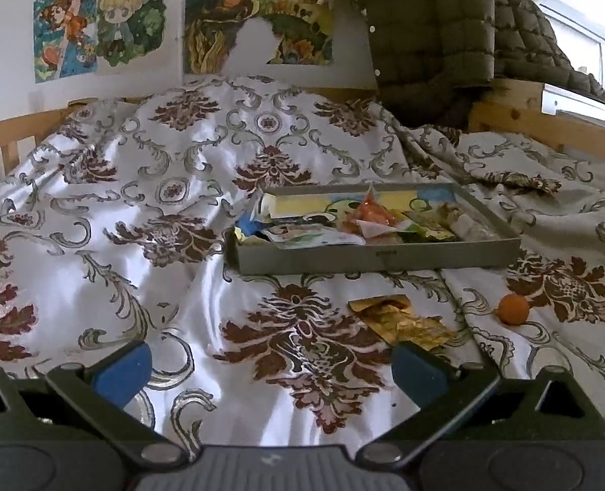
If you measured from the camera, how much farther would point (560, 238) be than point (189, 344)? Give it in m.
Along the optical axis, point (560, 238) is offset behind point (189, 344) by 0.163 m.
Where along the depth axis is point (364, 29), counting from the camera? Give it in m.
The camera is separated from point (364, 29) by 1.236 m.
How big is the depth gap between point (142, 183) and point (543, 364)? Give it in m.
The additional distance from the camera to point (142, 183), beyond point (543, 364), is 0.386 m.
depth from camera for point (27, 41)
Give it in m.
Relative to the camera, point (27, 41) sits at a depth of 0.937 m.
